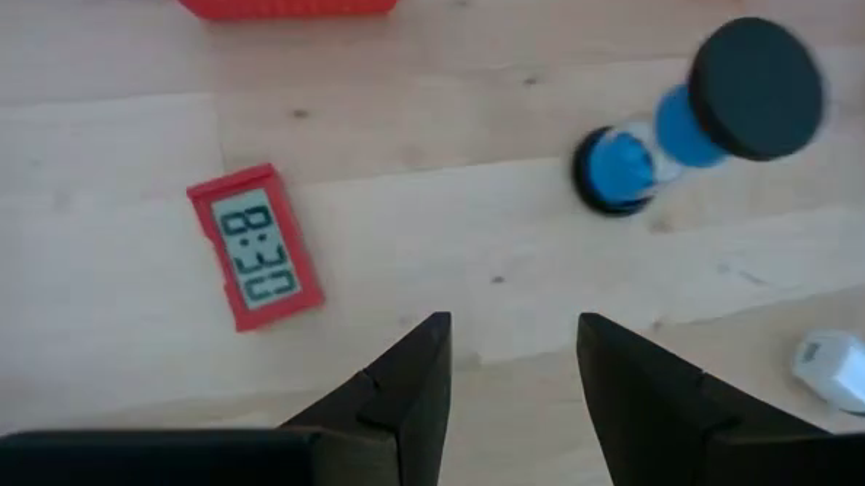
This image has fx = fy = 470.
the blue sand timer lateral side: right
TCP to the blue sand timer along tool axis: 0.064 metres
